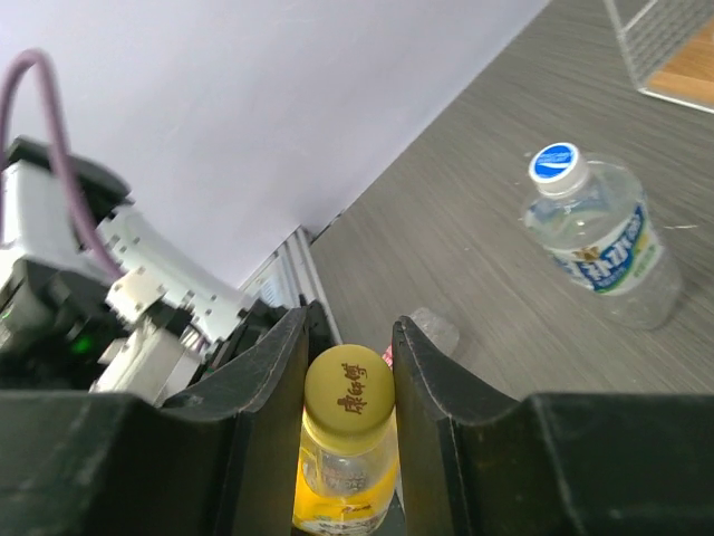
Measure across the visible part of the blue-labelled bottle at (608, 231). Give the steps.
True span: about 7.0 cm
Edges: (560, 268), (645, 203)
Span in pixels = sqrt((645 - 560)^2 + (268 - 203)^2) = 107 px
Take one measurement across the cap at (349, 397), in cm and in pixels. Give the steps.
True span: about 3.4 cm
Edges: (347, 455), (351, 345)
Span in pixels = sqrt((351 - 347)^2 + (455 - 345)^2) = 110 px
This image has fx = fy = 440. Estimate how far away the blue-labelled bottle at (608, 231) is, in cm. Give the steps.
Distance = focal length * true span / span in pixels = 440 * 7.0 / 107 = 28.8 cm
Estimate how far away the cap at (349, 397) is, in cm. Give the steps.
Distance = focal length * true span / span in pixels = 440 * 3.4 / 110 = 13.6 cm
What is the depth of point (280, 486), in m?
0.10
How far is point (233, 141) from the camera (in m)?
0.72
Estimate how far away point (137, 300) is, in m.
0.20
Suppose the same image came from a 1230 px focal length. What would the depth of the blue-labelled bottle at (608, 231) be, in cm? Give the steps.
Distance = focal length * true span / span in pixels = 1230 * 7.0 / 107 = 80.5 cm
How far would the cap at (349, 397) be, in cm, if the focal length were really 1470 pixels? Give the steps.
Distance = focal length * true span / span in pixels = 1470 * 3.4 / 110 = 45.4 cm
